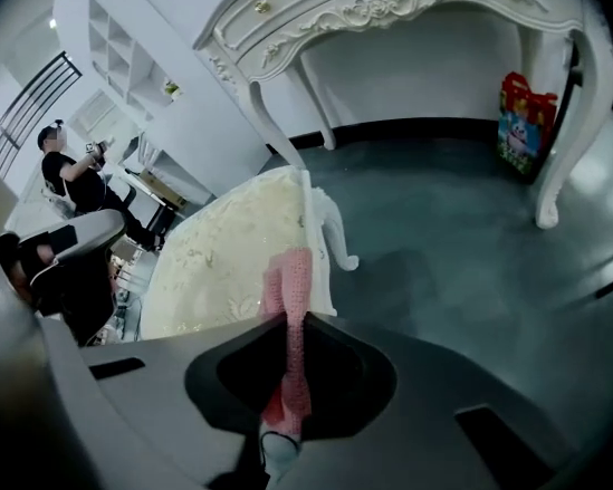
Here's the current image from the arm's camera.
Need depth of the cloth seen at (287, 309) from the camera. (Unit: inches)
4.0in
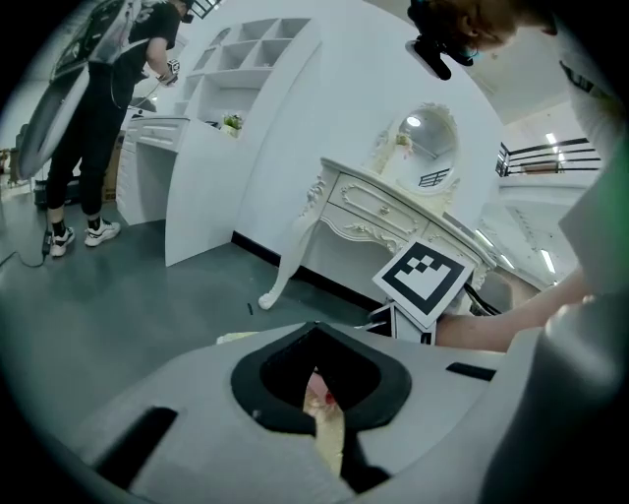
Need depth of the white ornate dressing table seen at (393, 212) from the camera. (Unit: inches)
19.8in
